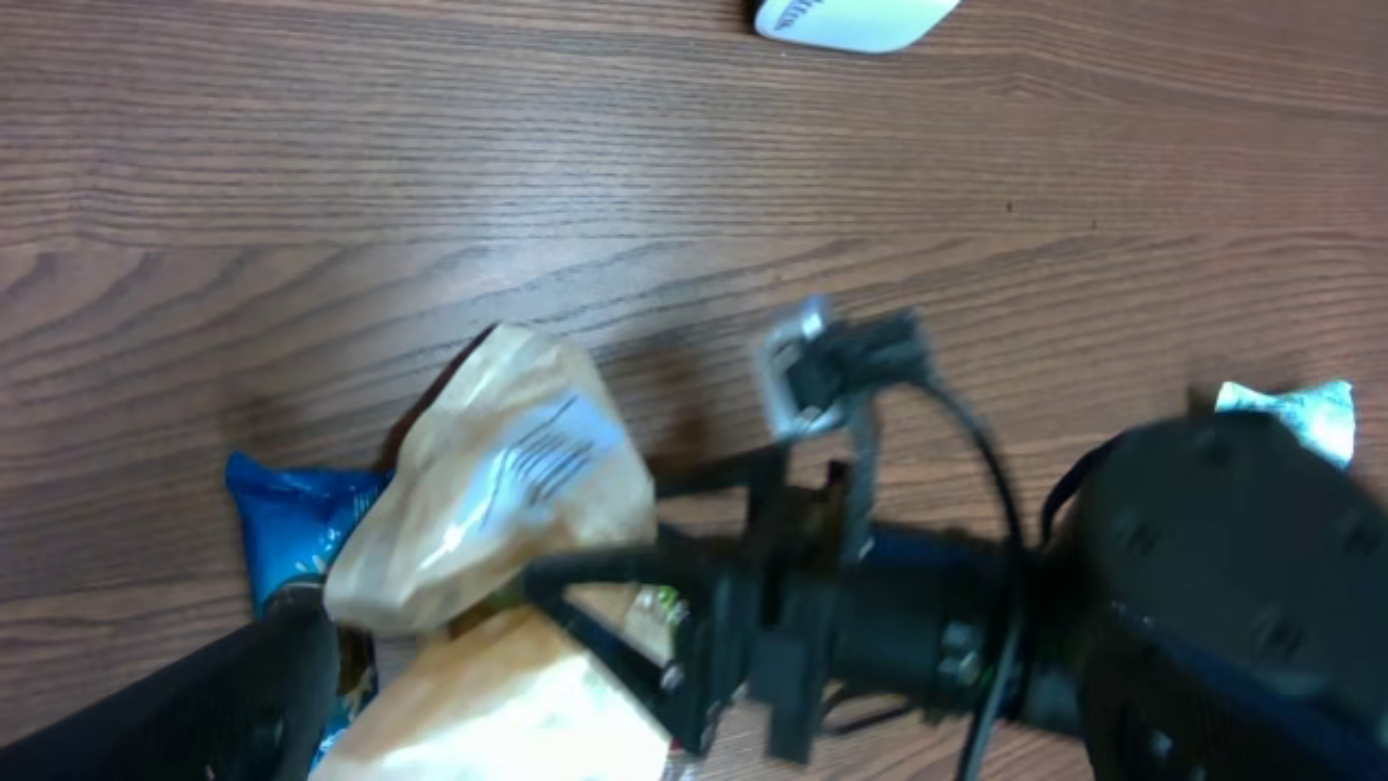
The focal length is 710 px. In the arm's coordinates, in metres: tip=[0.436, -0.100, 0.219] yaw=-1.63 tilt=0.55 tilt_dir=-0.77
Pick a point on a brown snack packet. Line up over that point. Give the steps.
Brown snack packet: pixel (523, 478)
Where the gripper would land: (517, 463)
Gap right in the image ≈ 0.001 m
Gap up in the image ≈ -0.006 m
Image right, in the arm's axes = (cos(yaw), sin(yaw)) = (cos(-1.63), sin(-1.63)) = (-0.059, -0.998)
Image up, in the arm's axes = (-sin(yaw), cos(yaw)) = (0.998, -0.059)
Move = gap right × image right + gap up × image up = 0.001 × (-0.059, -0.998) + (-0.006) × (0.998, -0.059) = (-0.006, -0.001) m
New position = tip + move = (0.436, -0.100) + (-0.006, -0.001) = (0.430, -0.101) m
Length of the move = √((-0.006)² + (-0.001)²) = 0.006 m
Already lined up (within 0.02 m)? 0.006 < 0.02, so yes
